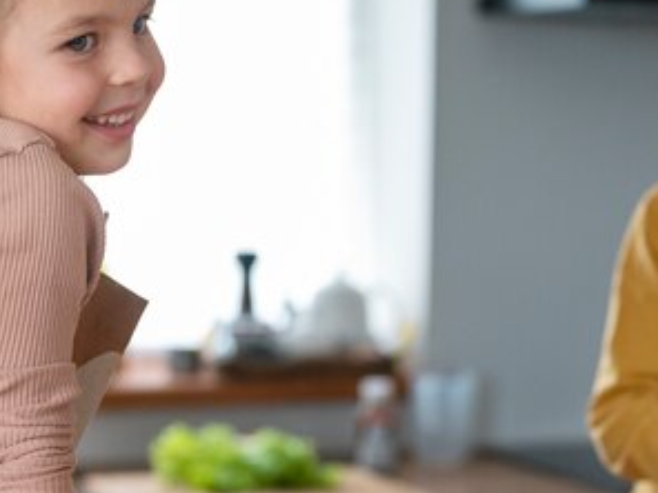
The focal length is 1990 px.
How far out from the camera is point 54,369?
1304 mm

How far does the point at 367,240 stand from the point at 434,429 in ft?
1.48

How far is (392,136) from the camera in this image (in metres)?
3.79

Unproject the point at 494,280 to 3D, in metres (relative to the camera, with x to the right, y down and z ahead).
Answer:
(0.31, 0.06, 3.70)

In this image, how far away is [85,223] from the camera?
135 centimetres

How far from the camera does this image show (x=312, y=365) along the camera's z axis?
3.63m

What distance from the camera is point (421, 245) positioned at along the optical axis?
144 inches

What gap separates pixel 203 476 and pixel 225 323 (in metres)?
0.49

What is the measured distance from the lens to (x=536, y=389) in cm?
376

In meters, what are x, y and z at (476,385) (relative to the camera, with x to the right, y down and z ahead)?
(0.27, 0.26, 3.66)

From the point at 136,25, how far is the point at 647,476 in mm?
924

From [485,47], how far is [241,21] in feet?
1.53

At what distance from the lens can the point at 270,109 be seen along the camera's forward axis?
3788 millimetres

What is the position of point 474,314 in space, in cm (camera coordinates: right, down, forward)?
(27, 13, 370)

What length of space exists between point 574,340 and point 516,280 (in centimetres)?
17

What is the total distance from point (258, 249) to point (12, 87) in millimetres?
2426

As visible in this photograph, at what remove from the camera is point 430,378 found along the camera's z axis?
3.59 m

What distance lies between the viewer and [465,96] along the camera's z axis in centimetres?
365
